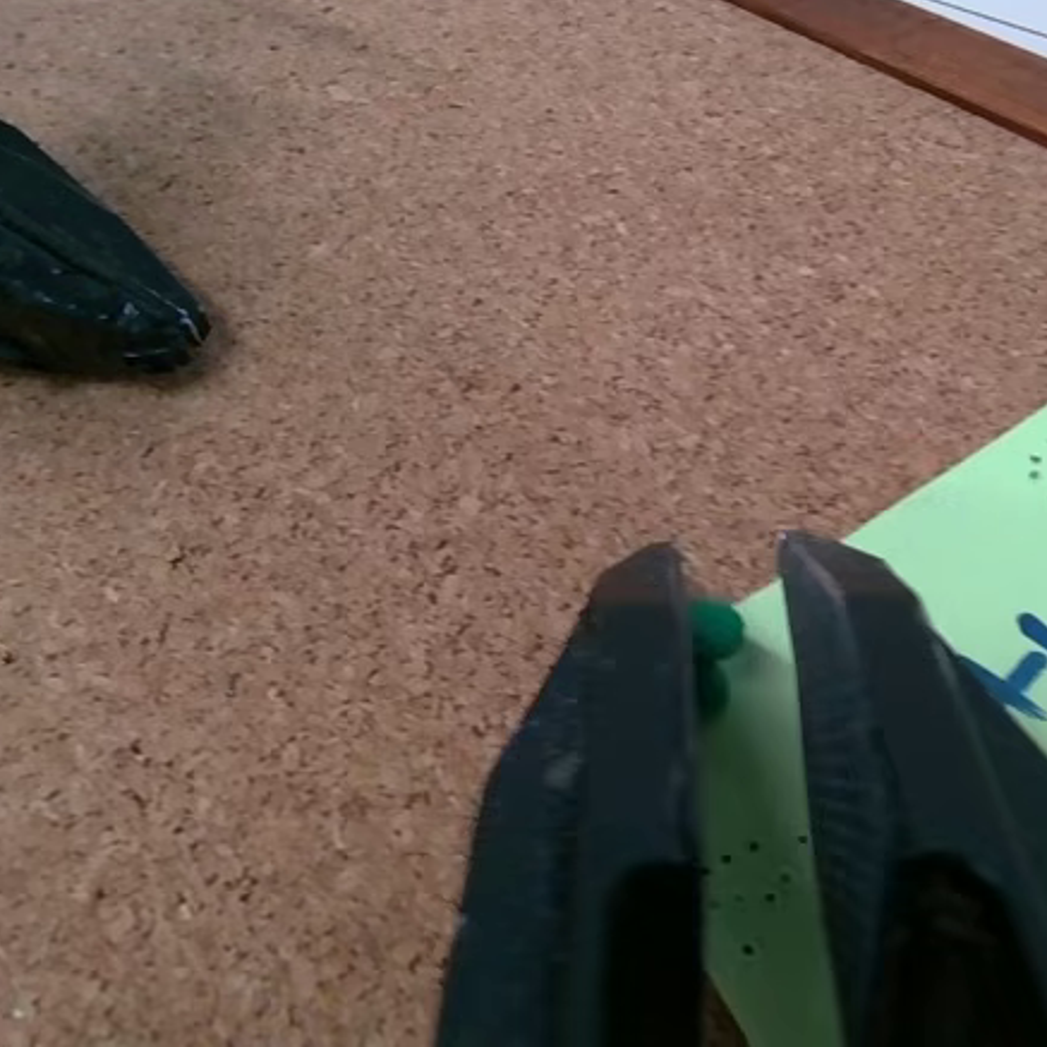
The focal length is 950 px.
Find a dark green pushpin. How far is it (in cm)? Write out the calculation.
Pixel: (715, 621)
Edges: (714, 600), (724, 705)
Size in the image = sqrt((724 - 714)^2 + (705 - 600)^2) = 105 px
Physical size ≈ 1.2 cm
Depth = focal length * physical size / size in the image = 950 * 1.2 / 105 = 10.9 cm
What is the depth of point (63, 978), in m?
0.093
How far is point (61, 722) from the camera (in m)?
0.109
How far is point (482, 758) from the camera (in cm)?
10.3
